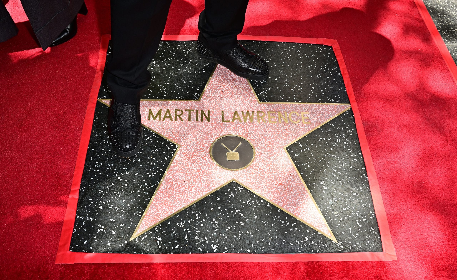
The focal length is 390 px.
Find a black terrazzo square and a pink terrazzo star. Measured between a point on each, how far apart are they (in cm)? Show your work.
Black terrazzo square: at (232, 201), depth ≈ 124.8 cm
Pink terrazzo star: at (259, 133), depth ≈ 140.0 cm
Gap in the image plane ≈ 24.1 cm
Depth gap = 140.0 − 124.8 = 15.2 cm
Total distance = √(gap in the image plane² + depth gap²) = √(24.1² + 15.2²) = 28.5 cm
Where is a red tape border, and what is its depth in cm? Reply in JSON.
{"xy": [222, 256], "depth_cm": 115.7}
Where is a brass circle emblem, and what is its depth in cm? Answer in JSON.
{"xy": [232, 152], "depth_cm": 134.4}
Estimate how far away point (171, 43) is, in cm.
163.9
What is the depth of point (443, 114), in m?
1.51
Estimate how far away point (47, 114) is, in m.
1.39
